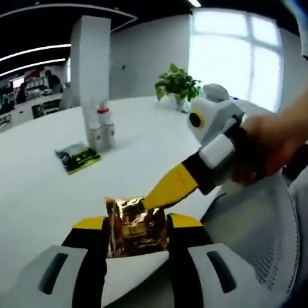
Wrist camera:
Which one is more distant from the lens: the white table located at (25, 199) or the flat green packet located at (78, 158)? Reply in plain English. Comparing how far the white table located at (25, 199) and the flat green packet located at (78, 158) are from the camera, the farther is the flat green packet.
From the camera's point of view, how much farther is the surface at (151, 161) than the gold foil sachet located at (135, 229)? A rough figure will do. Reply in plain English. The range offset of the surface at (151, 161) beyond the gold foil sachet located at (135, 229) is 29 cm.
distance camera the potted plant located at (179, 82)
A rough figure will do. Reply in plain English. The depth of the potted plant located at (179, 82) is 93 cm.
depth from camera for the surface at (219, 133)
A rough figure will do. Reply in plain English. The camera is separated from the surface at (219, 133) by 13 cm.
